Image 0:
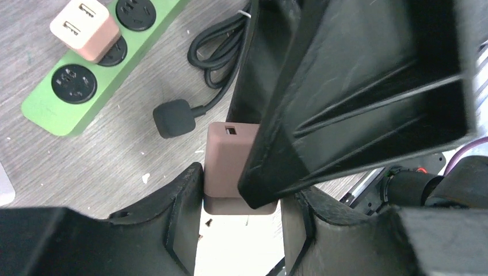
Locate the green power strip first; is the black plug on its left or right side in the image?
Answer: right
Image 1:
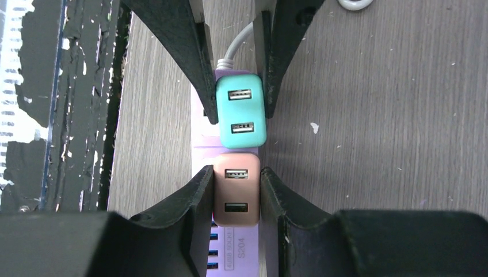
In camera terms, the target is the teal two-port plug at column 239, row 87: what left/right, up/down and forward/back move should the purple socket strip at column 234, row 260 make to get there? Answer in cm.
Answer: right: 0.4 cm, up: 11.4 cm and back: 4.5 cm
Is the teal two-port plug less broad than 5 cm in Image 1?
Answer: yes
